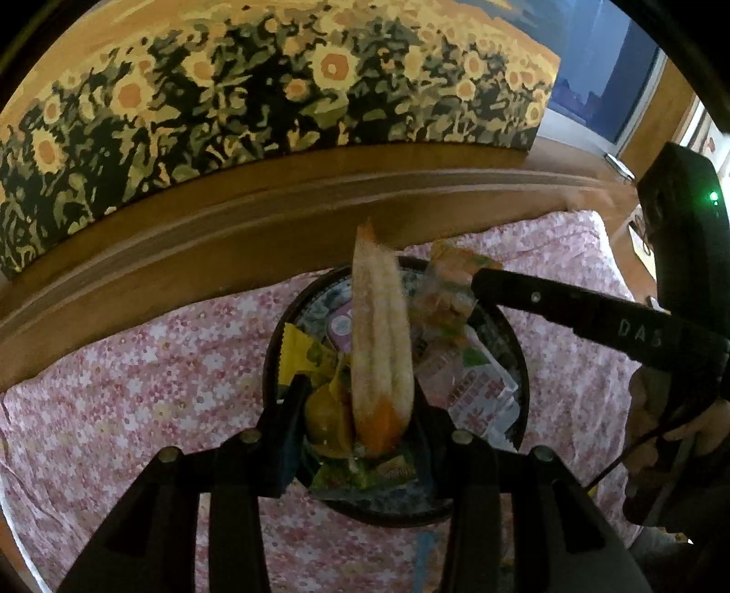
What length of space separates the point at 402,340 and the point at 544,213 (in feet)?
0.907

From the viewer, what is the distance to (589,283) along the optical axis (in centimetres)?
24.4

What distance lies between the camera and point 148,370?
0.470 feet

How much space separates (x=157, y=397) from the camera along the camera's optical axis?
5.48 inches

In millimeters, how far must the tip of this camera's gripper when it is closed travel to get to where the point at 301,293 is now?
70

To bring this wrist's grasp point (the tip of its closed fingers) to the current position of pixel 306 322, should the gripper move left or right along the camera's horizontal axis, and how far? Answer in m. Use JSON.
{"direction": "left", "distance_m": 0.029}

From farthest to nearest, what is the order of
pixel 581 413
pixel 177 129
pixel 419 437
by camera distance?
pixel 581 413, pixel 177 129, pixel 419 437

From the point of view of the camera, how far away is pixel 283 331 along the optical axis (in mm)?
161

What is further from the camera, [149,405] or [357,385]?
[149,405]

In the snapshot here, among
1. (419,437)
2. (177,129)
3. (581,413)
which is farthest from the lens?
(581,413)

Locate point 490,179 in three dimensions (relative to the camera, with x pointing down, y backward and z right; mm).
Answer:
(-102, -181, 107)

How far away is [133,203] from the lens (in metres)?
0.122

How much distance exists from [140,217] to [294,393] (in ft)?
0.437

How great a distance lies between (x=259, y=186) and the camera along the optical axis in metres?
0.138

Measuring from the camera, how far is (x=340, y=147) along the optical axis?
0.159 metres

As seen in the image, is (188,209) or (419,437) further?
(188,209)

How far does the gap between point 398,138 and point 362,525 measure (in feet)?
0.819

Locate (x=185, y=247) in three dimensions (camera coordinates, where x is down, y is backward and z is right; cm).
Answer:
(-3.3, -12.5, -8.8)

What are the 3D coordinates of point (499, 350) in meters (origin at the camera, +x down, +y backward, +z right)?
(0.029, -0.183, 0.108)

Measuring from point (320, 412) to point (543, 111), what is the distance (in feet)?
1.030

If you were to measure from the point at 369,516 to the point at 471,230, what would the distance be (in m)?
0.225

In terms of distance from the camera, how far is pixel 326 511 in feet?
0.427

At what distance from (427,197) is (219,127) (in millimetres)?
135

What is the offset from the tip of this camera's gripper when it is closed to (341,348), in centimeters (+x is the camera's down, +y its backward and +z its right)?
(-1.3, -2.9, -0.6)

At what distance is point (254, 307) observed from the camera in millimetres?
167

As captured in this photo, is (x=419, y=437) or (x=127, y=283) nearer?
(x=419, y=437)

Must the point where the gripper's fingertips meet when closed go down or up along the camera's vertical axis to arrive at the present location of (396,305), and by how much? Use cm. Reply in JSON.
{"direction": "up", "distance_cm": 3.7}
